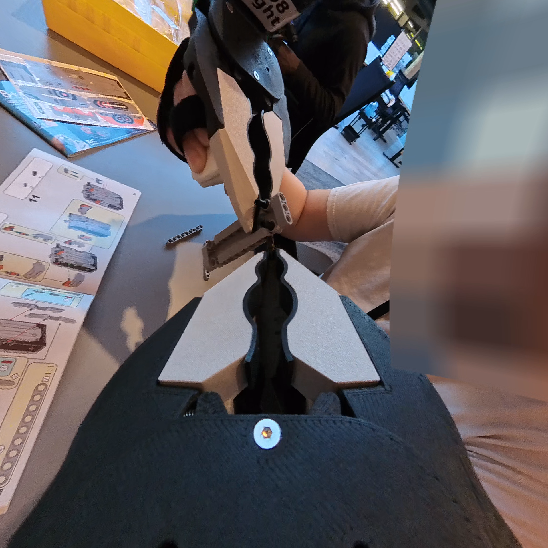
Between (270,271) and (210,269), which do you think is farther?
(210,269)

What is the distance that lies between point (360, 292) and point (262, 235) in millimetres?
287

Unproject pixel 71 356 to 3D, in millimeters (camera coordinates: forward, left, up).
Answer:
(236, 208, -84)

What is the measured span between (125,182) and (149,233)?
0.309 ft

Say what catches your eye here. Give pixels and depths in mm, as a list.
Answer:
- open instruction booklet [59,237]: 270 mm
- dark table [154,183]: 388 mm
- small dark beam [183,234]: 368 mm
- sticker sheet [74,112]: 354 mm
- yellow bin [104,38]: 415 mm

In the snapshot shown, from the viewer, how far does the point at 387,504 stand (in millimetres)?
41

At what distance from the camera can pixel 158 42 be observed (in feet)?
1.382

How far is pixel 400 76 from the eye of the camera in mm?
4440

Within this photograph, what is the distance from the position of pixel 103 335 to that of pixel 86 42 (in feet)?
1.769

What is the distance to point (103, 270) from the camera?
27.9cm

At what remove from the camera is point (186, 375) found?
66 mm

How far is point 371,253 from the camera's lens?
379mm

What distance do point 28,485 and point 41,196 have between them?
0.971ft

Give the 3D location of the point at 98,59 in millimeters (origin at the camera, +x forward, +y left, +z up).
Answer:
(438, 335, 409)

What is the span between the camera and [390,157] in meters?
4.824

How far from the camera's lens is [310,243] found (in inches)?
65.46

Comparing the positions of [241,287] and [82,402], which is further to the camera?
[82,402]

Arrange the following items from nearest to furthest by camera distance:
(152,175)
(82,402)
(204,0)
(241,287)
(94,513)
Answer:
(94,513)
(241,287)
(204,0)
(82,402)
(152,175)
